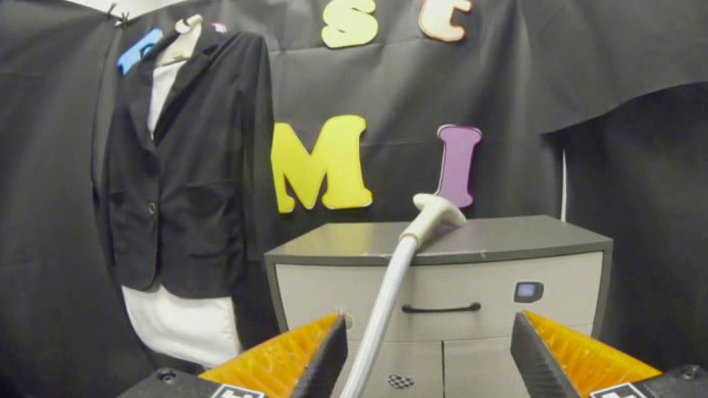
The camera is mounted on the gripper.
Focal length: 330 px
est. distance the white shirt @ column 180, row 324 to the point at column 394, row 147 - 806 mm.
shallower of the point at column 486, row 164 and the white shirt @ column 180, row 324 - The white shirt @ column 180, row 324.
camera-to-point at column 394, row 147 distance - 1012 mm.
distance between the point at column 573, row 294 and the point at column 496, row 295 - 130 mm.
farthest of the point at column 451, row 77 and the point at column 496, row 295 - The point at column 451, row 77.
the point at column 459, row 71 or the point at column 522, row 240 farther away - The point at column 459, row 71.
measured distance the point at column 459, row 71 to the point at column 486, row 164 - 373 mm.
